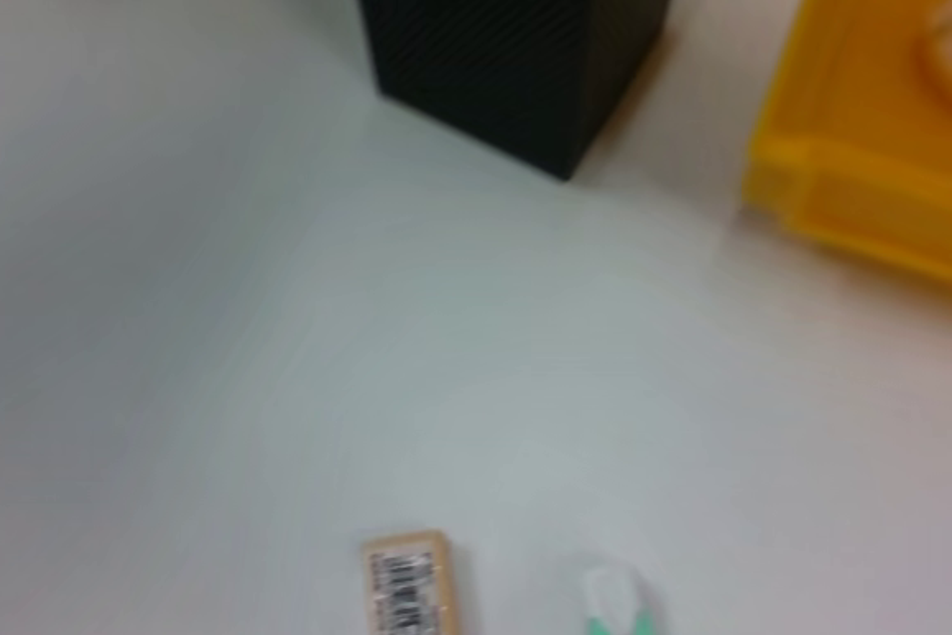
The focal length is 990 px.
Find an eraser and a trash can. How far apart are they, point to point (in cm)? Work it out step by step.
Eraser: pixel (411, 601), depth ≈ 25.5 cm
Trash can: pixel (870, 111), depth ≈ 31.5 cm
Gap across the image ≈ 19.6 cm
Depth gap = 31.5 − 25.5 = 6.0 cm
Straight-line distance = √(gap across the image² + depth gap²) = √(19.6² + 6.0²) = 20.5 cm
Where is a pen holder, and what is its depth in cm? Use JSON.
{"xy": [508, 10], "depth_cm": 25.2}
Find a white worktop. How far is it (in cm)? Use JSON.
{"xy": [198, 308], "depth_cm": 30.3}
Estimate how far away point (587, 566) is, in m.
0.268
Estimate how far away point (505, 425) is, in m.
0.284
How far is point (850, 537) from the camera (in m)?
0.267
